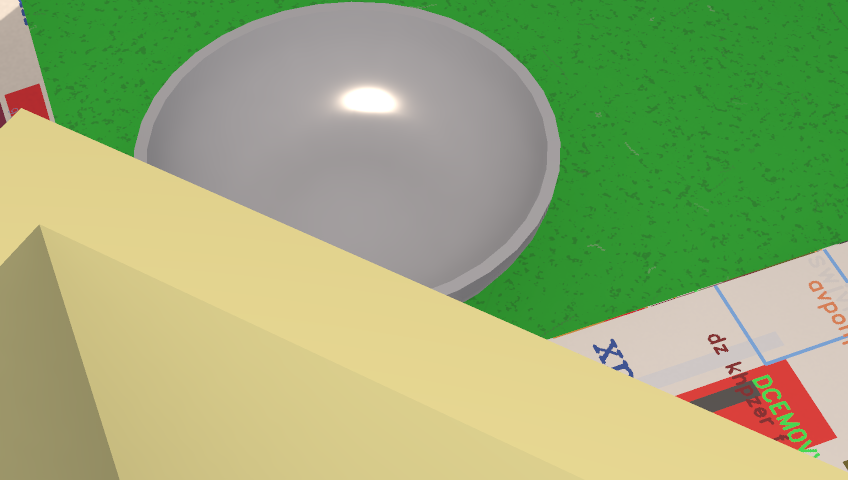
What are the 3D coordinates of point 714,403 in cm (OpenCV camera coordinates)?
(6.3, 3.5, 34.0)

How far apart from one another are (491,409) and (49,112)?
0.534 feet

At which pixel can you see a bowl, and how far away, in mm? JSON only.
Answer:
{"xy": [368, 137], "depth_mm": 402}

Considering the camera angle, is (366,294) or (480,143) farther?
(480,143)

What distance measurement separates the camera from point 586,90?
417 millimetres

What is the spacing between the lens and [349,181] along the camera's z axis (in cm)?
39.2

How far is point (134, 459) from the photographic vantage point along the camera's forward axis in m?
0.200

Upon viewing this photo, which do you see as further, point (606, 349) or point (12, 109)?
point (606, 349)

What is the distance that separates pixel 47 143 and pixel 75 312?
0.064 ft

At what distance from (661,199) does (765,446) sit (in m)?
0.247

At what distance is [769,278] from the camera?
361mm

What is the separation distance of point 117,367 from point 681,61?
270mm

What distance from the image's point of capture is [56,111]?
0.415 metres

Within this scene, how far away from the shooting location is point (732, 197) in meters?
0.393

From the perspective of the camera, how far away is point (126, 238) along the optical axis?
0.166 metres

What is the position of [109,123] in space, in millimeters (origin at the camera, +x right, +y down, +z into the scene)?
(-83, -31, 412)

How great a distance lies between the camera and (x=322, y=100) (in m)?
0.404
